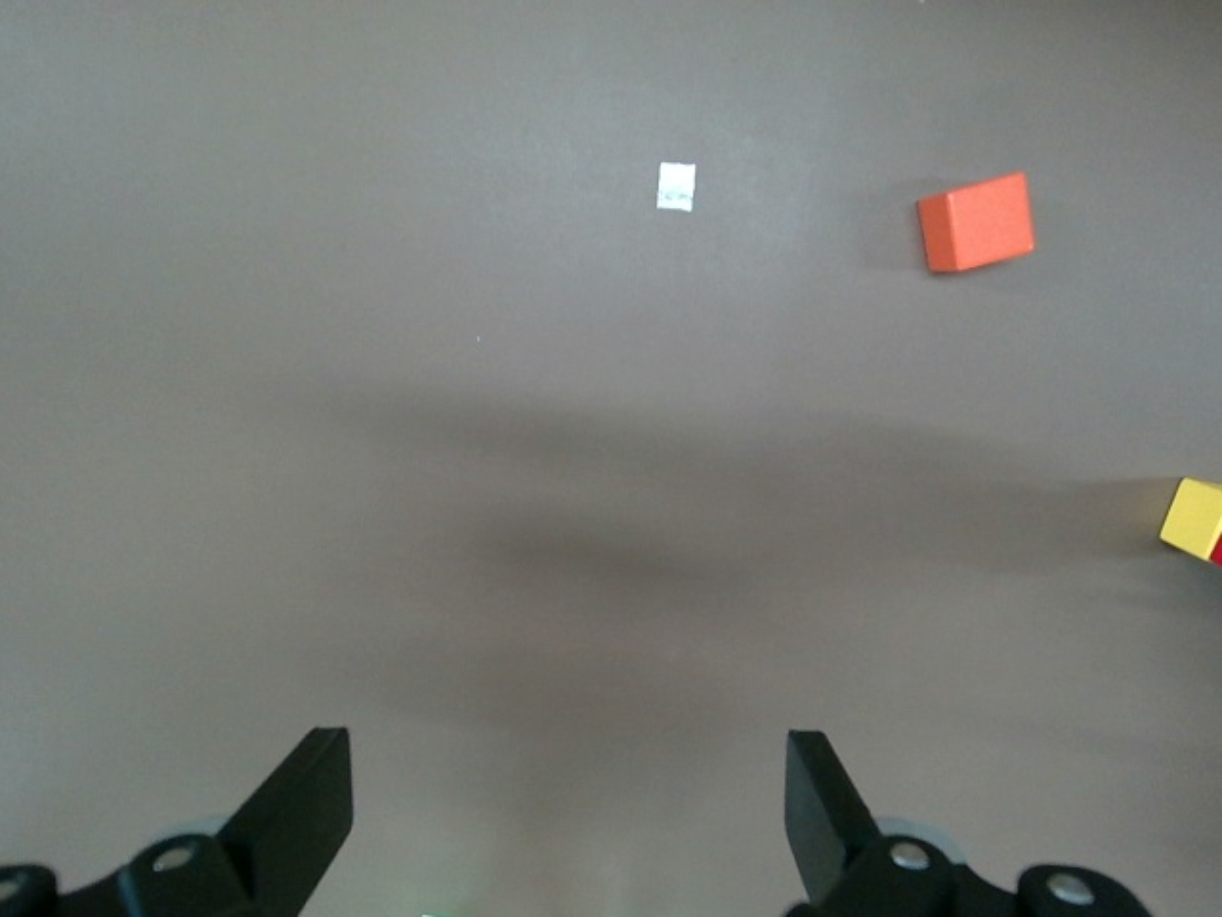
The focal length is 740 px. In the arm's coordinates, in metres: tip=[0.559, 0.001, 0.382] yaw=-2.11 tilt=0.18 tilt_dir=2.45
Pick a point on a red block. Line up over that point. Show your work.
Red block: at (978, 224)
Going straight down, the gripper lands at: (616, 410)
Gap right in the picture ≈ 0.229 m
Gap up in the picture ≈ 0.122 m
Picture right, in the arm's axes = (cos(yaw), sin(yaw)) = (cos(-2.11), sin(-2.11)) = (-0.513, -0.858)
Picture up, in the arm's axes = (-sin(yaw), cos(yaw)) = (0.858, -0.513)
Move = gap right * picture right + gap up * picture up = 0.229 * (-0.513, -0.858) + 0.122 * (0.858, -0.513) = (-0.013, -0.259) m
Goal = tip + move = (0.559, 0.001) + (-0.013, -0.259) = (0.546, -0.258) m
Distance to move = sqrt((-0.013)^2 + (-0.259)^2) = 0.259 m
Lined up before the move (within 0.02 m)? 0.259 >= 0.02, so no
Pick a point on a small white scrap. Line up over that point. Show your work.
Small white scrap: at (676, 176)
Going straight down, the gripper lands at: (616, 410)
Gap right in the picture ≈ 0.044 m
Gap up in the picture ≈ 0.158 m
Picture right, in the arm's axes = (cos(yaw), sin(yaw)) = (cos(-2.11), sin(-2.11)) = (-0.513, -0.858)
Picture up, in the arm's axes = (-sin(yaw), cos(yaw)) = (0.858, -0.513)
Move = gap right * picture right + gap up * picture up = 0.044 * (-0.513, -0.858) + 0.158 * (0.858, -0.513) = (0.113, -0.119) m
Goal = tip + move = (0.559, 0.001) + (0.113, -0.119) = (0.672, -0.118) m
Distance to move = sqrt(0.113^2 + (-0.119)^2) = 0.164 m
Lined up before the move (within 0.02 m)? 0.164 >= 0.02, so no
